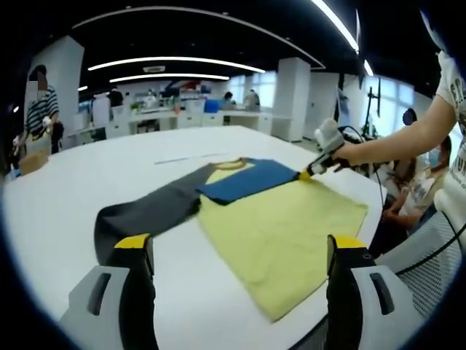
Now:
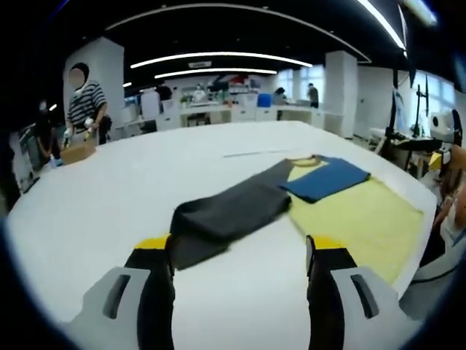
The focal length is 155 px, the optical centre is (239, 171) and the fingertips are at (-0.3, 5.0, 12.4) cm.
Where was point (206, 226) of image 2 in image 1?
[122, 229]
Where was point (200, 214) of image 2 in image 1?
[119, 217]
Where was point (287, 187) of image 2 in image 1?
[202, 190]
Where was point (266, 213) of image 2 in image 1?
[176, 215]
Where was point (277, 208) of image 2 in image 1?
[186, 210]
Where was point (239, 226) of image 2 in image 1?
[150, 228]
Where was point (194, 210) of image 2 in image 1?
[115, 214]
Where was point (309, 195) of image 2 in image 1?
[220, 197]
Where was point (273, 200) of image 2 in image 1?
[184, 203]
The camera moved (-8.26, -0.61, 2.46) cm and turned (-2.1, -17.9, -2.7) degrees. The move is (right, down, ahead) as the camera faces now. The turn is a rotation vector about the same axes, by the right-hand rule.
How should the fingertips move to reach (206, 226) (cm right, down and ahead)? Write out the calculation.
Match in image 1: (122, 229)
Lens distortion: too large to triangulate
Depth by eye ≈ 22.9 cm
Right of the camera ≈ -5.2 cm
Down from the camera ≈ 8.7 cm
From the fingertips = (right, down, depth) − fingertips = (-5.2, 8.7, 22.9) − (-0.3, 5.0, 12.4) = (-4.9, 3.7, 10.5) cm
Would closing now pinch that exact spot? no
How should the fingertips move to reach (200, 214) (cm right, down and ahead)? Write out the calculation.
Match in image 1: (119, 217)
Lens distortion: too large to triangulate
Depth by eye ≈ 26.0 cm
Right of the camera ≈ -6.9 cm
Down from the camera ≈ 7.5 cm
From the fingertips = (right, down, depth) − fingertips = (-6.9, 7.5, 26.0) − (-0.3, 5.0, 12.4) = (-6.6, 2.5, 13.6) cm
Would closing now pinch that exact spot? no
